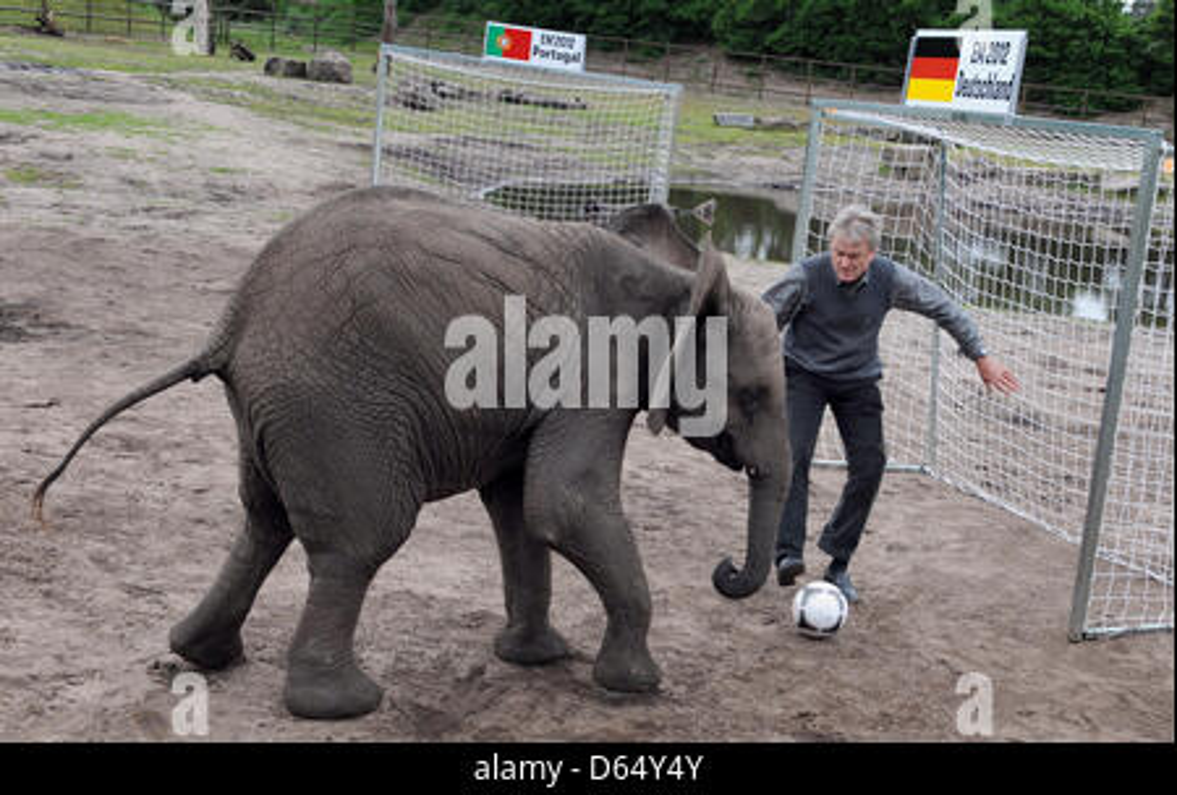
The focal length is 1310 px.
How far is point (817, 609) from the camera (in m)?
6.070
